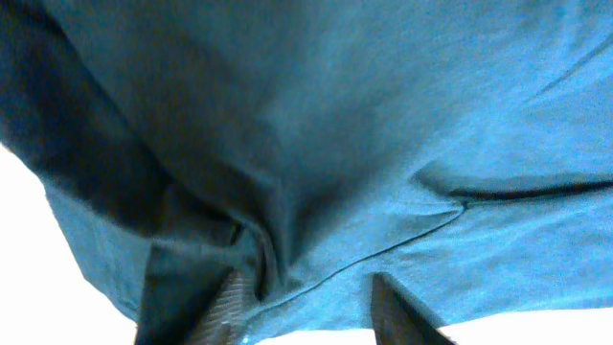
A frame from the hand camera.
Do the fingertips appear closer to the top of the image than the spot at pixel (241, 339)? Yes.
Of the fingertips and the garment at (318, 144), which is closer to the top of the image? The garment at (318, 144) is closer to the top edge than the fingertips.
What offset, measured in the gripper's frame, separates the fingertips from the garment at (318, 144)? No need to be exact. For the tool tip to get to the garment, move it 0.01 m to the right, 0.02 m up and 0.06 m forward.
